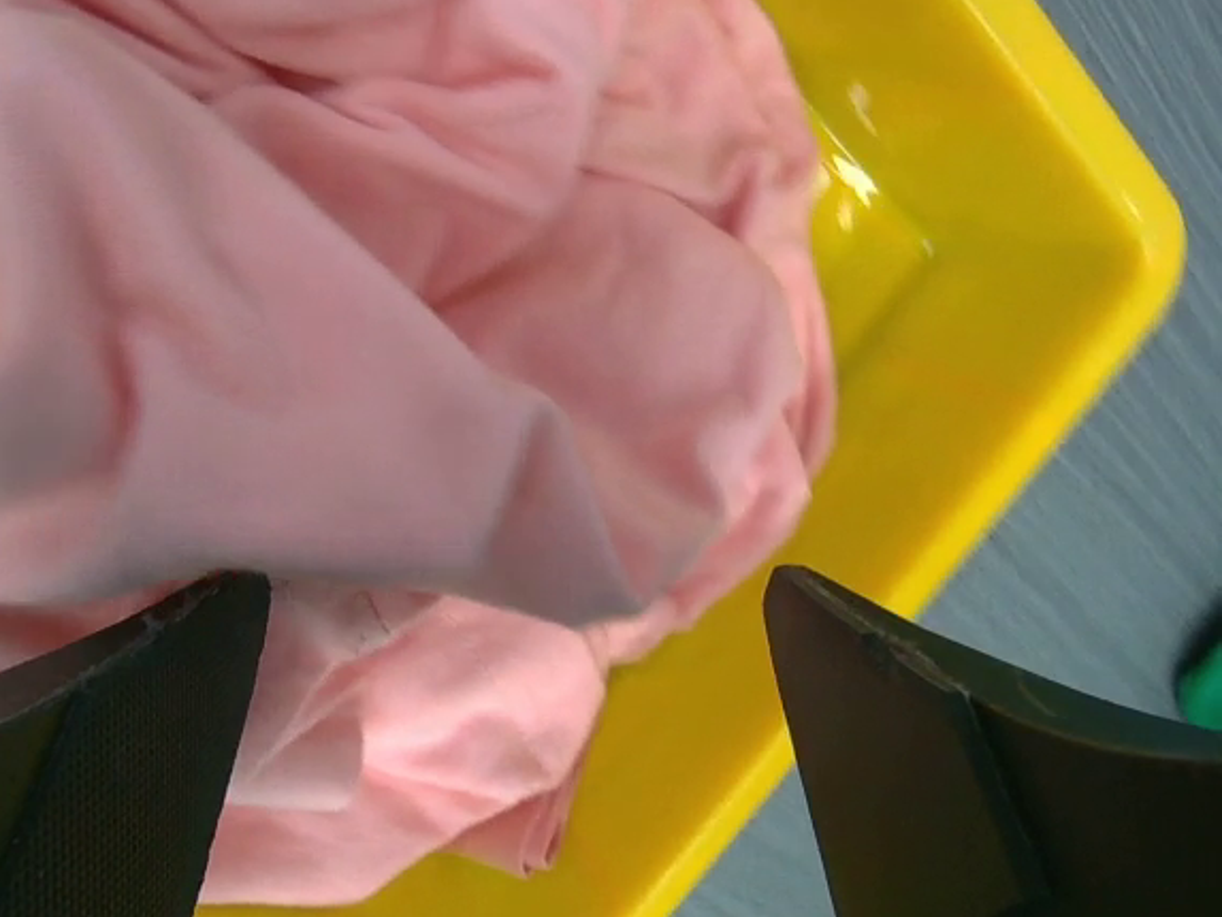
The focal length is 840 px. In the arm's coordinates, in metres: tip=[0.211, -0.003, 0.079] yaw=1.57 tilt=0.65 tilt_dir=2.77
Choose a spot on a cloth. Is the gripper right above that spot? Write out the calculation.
Cloth: pixel (384, 286)
Going straight down, the gripper lands at: (522, 584)
Offset right in the picture: about -0.023 m
Offset up in the picture: about 0.052 m
Picture right, in the arm's axes = (cos(yaw), sin(yaw)) = (cos(1.57), sin(1.57)) = (0.001, 1.000)
Picture up, in the arm's axes = (-sin(yaw), cos(yaw)) = (-1.000, 0.001)
Move = offset right * picture right + offset up * picture up = -0.023 * (0.001, 1.000) + 0.052 * (-1.000, 0.001) = (-0.052, -0.023) m
Goal = tip + move = (0.211, -0.003) + (-0.052, -0.023) = (0.159, -0.026) m
Length of the move = sqrt((-0.052)^2 + (-0.023)^2) = 0.057 m
Lined up (within 0.02 m)? 0.057 >= 0.02, so no
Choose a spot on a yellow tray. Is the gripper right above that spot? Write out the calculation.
Yellow tray: pixel (1001, 233)
Going straight down, the gripper lands at: (522, 584)
Offset right in the picture: about 0.125 m
Offset up in the picture: about 0.062 m
Picture right, in the arm's axes = (cos(yaw), sin(yaw)) = (cos(1.57), sin(1.57)) = (0.001, 1.000)
Picture up, in the arm's axes = (-sin(yaw), cos(yaw)) = (-1.000, 0.001)
Move = offset right * picture right + offset up * picture up = 0.125 * (0.001, 1.000) + 0.062 * (-1.000, 0.001) = (-0.062, 0.125) m
Goal = tip + move = (0.211, -0.003) + (-0.062, 0.125) = (0.149, 0.122) m
Length of the move = sqrt((-0.062)^2 + 0.125^2) = 0.140 m
Lined up (within 0.02 m)? 0.140 >= 0.02, so no
